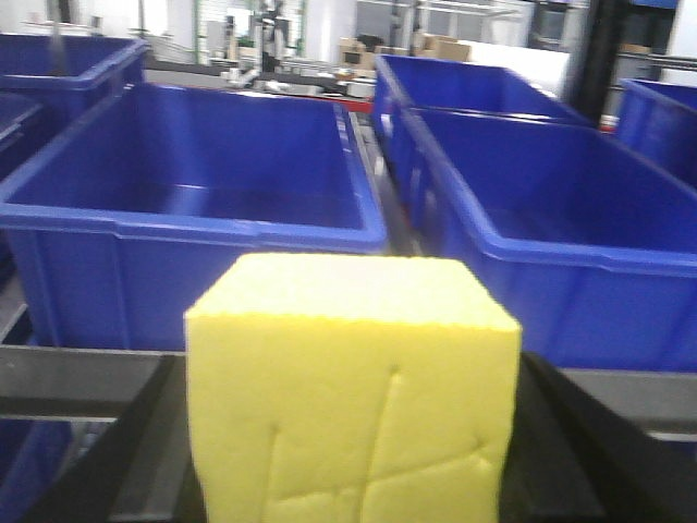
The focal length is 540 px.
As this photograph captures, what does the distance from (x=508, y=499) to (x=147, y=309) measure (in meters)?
0.497

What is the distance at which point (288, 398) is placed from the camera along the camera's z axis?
0.270ft

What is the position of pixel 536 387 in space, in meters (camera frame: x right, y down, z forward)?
(0.034, 0.026, 0.098)

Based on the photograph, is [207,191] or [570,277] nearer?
[570,277]

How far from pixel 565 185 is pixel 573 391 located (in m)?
0.963

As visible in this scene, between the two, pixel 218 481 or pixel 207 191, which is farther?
pixel 207 191

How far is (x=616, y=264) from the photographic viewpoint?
0.535 metres

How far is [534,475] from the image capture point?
81 mm

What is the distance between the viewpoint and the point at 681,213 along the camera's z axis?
732mm

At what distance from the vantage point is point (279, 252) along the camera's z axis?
48.8cm

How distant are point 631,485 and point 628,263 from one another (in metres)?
0.521

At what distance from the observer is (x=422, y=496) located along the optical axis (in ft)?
0.299

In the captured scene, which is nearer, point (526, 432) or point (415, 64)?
point (526, 432)

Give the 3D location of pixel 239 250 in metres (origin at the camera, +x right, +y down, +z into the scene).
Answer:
(-0.099, 0.005, 0.489)

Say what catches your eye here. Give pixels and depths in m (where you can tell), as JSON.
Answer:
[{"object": "open blue bin", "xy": [197, 218]}, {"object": "steel shelf rail", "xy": [66, 381], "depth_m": 0.535}, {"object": "yellow foam block", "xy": [354, 404], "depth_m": 0.084}]

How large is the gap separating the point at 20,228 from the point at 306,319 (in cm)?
49.0

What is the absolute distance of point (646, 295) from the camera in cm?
56.6

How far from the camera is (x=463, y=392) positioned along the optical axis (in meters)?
0.085
